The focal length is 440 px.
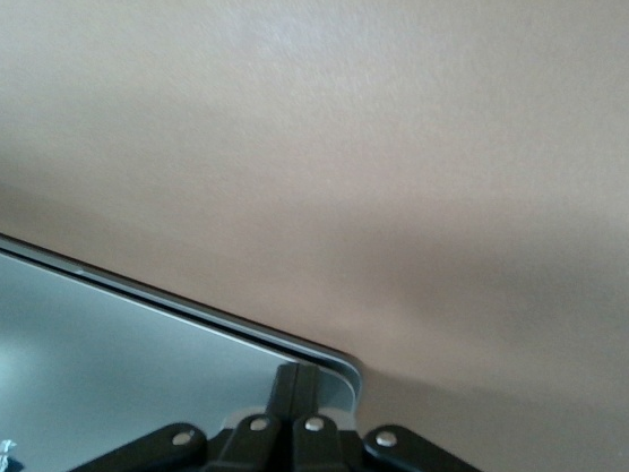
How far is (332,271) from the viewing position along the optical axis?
6.72 inches

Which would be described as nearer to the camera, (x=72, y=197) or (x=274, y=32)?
(x=274, y=32)

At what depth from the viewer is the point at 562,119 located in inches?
5.65

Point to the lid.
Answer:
(111, 344)

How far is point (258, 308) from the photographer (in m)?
0.181

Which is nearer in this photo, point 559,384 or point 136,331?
point 559,384

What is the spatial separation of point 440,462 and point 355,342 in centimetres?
7.6

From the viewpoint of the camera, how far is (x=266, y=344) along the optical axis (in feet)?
0.578

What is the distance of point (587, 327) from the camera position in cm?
15.3

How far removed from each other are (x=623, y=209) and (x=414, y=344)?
0.087 metres

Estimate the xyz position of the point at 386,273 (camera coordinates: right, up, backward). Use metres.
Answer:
(0.027, -0.014, -0.166)

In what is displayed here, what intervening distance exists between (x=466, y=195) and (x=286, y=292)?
78mm

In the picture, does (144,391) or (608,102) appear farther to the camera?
(144,391)

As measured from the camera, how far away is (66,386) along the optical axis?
201 millimetres

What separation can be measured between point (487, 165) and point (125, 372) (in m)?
0.171

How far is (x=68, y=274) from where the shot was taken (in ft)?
0.622

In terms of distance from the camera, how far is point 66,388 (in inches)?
7.93

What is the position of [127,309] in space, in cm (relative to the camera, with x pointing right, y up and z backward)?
(-7.9, -3.1, -18.6)
